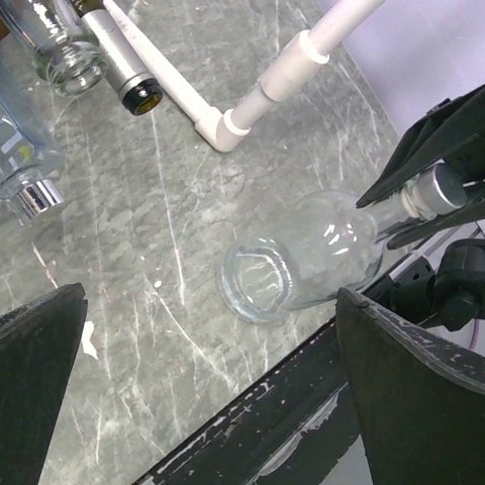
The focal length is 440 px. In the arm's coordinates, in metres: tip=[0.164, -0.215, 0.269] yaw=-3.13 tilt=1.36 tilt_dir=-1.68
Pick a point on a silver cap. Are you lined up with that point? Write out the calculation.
Silver cap: at (39, 197)
Spot straight below the gripper: (59, 381)
Error right in the picture ≈ -0.050 m
Error up in the picture ≈ 0.111 m
Picture right, in the arm's axes = (cos(yaw), sin(yaw)) = (cos(-3.13), sin(-3.13)) = (-1.000, -0.012)
Picture up, in the arm's axes = (-sin(yaw), cos(yaw)) = (0.012, -1.000)
Move = error right × picture right + error up × picture up = -0.050 × (-1.000, -0.012) + 0.111 × (0.012, -1.000) = (0.051, -0.110) m
Goal = tip + move = (0.164, -0.215) + (0.051, -0.110) = (0.215, -0.325) m
Length of the move = √(0.051² + (-0.110)²) = 0.121 m
Lined up (within 0.02 m)? 0.121 ≥ 0.02, so no
